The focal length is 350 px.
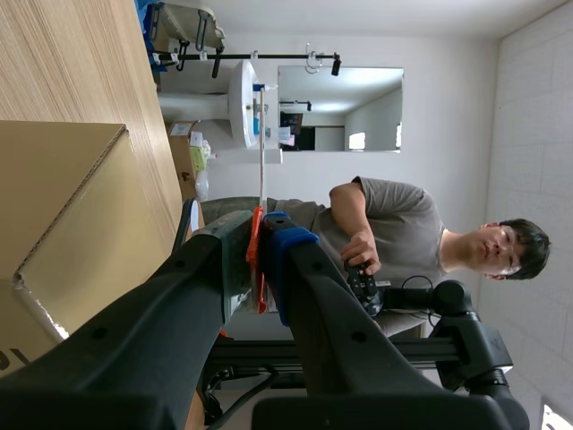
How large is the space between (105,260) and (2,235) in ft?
0.14

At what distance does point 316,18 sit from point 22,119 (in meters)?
2.08

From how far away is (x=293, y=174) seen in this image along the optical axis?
2434 mm

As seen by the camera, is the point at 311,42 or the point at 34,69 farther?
the point at 311,42

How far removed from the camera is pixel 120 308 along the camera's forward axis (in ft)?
0.23

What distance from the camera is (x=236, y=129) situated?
2139 millimetres

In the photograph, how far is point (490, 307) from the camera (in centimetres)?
239.0

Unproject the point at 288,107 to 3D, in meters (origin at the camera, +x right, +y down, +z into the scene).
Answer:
(-0.023, -0.750, 2.505)

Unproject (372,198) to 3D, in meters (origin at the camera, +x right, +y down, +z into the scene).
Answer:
(0.231, -0.041, 1.002)

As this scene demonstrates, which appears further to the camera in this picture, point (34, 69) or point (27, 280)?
point (34, 69)

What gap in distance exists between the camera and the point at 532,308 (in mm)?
2003

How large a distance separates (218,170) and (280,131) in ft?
1.61

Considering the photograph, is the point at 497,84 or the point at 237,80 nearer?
the point at 237,80

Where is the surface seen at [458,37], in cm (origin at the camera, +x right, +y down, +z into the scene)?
(107.2, -112.7, 222.0)

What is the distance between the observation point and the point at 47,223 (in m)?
0.12

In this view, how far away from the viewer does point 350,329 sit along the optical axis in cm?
6.8

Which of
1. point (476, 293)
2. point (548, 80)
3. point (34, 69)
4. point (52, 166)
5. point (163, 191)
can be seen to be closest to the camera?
point (52, 166)

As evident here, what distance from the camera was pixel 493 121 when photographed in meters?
2.31

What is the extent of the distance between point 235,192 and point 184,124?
0.54 metres

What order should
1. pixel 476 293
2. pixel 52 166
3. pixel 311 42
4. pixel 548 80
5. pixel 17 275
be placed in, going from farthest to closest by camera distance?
pixel 476 293 → pixel 311 42 → pixel 548 80 → pixel 52 166 → pixel 17 275

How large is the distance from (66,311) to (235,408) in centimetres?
78.5

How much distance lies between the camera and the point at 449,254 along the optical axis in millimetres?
1045

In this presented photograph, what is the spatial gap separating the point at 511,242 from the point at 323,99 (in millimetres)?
1839
